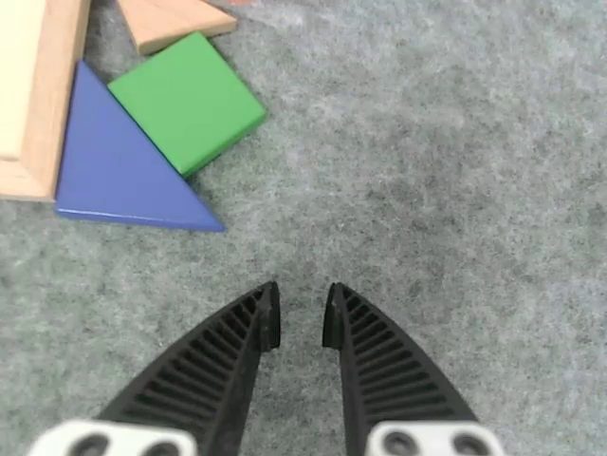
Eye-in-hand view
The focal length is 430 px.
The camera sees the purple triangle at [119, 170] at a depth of 12.8cm.
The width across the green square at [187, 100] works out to 3.5cm.
